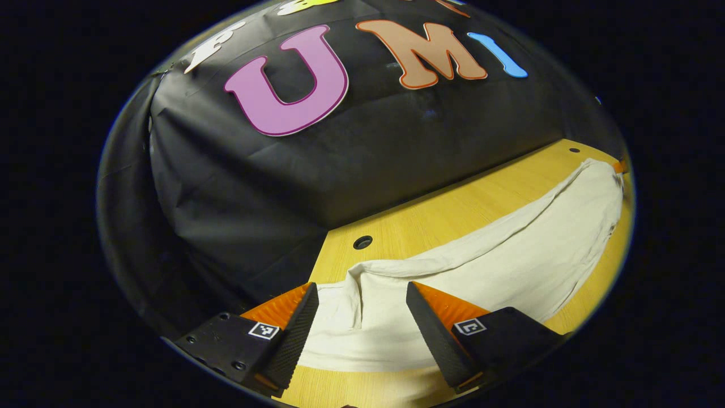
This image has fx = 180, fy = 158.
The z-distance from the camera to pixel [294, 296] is 112 millimeters.
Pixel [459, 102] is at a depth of 353 millimeters.
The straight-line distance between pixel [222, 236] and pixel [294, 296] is 532 millimeters.
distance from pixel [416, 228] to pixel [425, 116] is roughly 314 millimeters
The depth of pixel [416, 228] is 398 millimeters.
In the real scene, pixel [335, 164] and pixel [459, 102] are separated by 389 millimeters, point to point.
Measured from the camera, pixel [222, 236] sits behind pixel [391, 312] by 243 millimeters.
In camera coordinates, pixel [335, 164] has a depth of 448 millimeters.
